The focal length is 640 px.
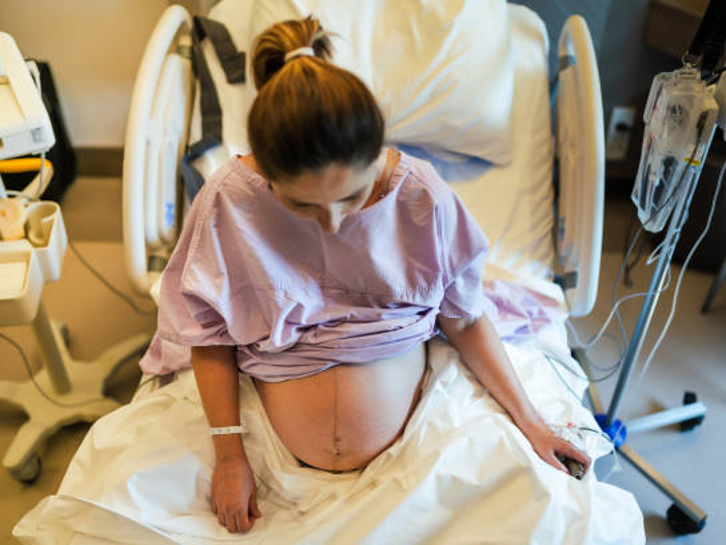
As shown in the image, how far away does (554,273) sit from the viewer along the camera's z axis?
1.65 metres

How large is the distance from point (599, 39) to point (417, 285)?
148cm

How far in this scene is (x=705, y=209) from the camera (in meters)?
2.26

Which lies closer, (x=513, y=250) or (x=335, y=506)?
(x=335, y=506)

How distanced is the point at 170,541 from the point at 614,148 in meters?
2.34

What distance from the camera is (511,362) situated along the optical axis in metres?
1.30

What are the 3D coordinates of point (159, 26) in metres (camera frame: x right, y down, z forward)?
(-0.51, -0.62, 1.61)

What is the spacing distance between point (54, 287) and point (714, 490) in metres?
2.21

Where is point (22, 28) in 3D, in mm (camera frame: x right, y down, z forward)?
(-1315, -939, 2455)

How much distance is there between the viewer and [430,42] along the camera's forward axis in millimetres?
1667

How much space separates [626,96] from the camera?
2.52 m

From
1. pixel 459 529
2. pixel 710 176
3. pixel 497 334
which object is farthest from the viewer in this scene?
pixel 710 176

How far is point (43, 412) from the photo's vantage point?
174cm

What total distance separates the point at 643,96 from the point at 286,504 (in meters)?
2.19

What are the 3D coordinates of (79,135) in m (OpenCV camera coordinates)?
(-1.22, -0.59, 2.73)

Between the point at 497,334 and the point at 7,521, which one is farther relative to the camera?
the point at 7,521

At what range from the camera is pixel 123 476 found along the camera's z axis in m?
1.04

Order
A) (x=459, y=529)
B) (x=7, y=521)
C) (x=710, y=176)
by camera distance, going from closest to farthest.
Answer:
(x=459, y=529), (x=7, y=521), (x=710, y=176)

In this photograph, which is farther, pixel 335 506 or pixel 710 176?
pixel 710 176

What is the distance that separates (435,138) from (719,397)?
3.92ft

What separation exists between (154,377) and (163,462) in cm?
29

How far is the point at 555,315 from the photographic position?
1.49 metres

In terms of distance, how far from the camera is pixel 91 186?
2.80 m
